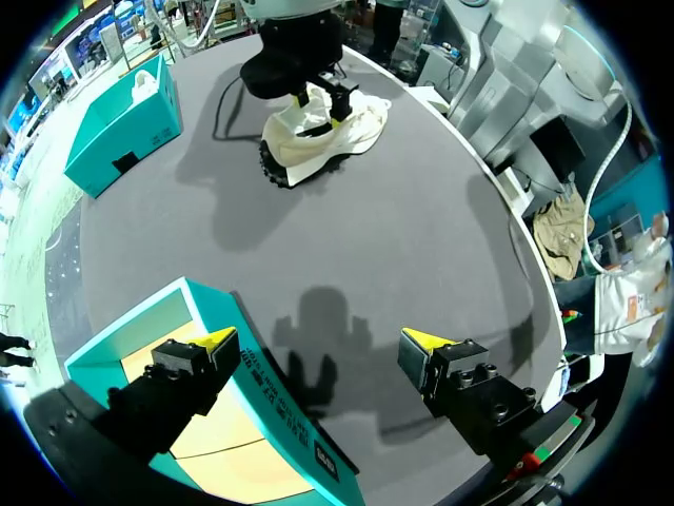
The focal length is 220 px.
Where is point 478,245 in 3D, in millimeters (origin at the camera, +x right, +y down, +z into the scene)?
(294, -15, 371)

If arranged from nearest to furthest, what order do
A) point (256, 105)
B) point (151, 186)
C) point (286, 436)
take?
point (286, 436) < point (151, 186) < point (256, 105)

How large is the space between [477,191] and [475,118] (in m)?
0.422

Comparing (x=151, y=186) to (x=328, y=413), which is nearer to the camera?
(x=328, y=413)

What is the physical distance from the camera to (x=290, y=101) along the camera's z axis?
16.90 inches

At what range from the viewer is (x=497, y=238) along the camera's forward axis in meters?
0.383

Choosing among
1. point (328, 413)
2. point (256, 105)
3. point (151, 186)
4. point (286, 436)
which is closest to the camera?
point (286, 436)

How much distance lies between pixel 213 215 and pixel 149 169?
0.789 feet

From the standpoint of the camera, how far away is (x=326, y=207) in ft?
1.169

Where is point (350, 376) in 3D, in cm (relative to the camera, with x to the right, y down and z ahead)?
(2.9, 17.9, 28.5)

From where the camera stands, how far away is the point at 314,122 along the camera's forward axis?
348mm

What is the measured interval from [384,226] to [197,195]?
1.092 feet

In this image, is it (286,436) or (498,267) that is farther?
(498,267)

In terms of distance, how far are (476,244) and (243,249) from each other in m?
0.423

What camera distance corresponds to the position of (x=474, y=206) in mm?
398

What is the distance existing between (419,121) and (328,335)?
52.4 cm

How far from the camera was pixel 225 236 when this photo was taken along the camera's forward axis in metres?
0.325

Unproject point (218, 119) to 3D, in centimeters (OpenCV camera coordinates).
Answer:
(-25.5, -30.4, 39.7)

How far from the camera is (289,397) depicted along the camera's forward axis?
9.93 inches

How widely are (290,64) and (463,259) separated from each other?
40.0cm

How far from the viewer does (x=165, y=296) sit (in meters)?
0.164

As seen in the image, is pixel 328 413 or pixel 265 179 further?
pixel 265 179

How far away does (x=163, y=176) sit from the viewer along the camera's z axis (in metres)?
0.344
